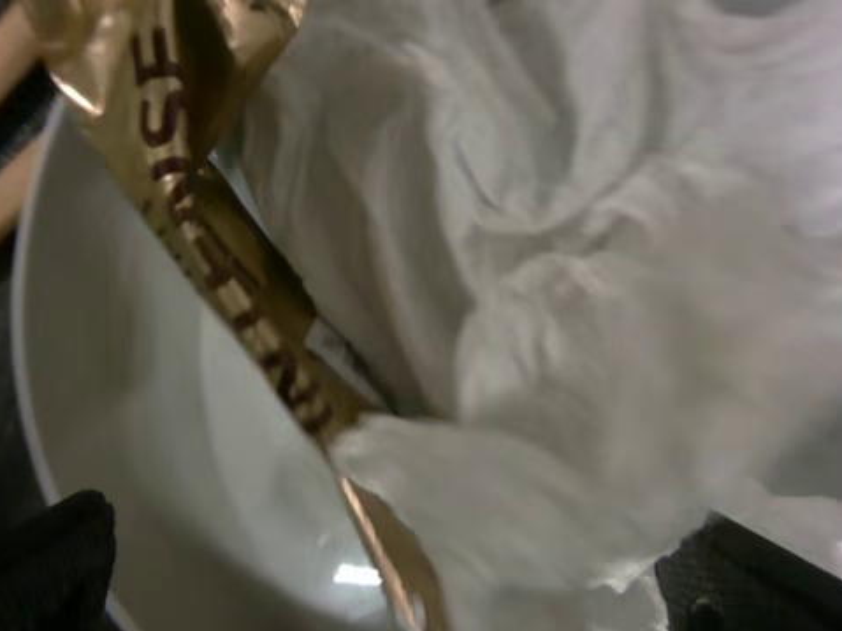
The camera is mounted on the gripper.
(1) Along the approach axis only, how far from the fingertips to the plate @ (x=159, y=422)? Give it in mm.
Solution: 24 millimetres
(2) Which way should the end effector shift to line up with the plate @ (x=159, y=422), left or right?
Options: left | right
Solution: left
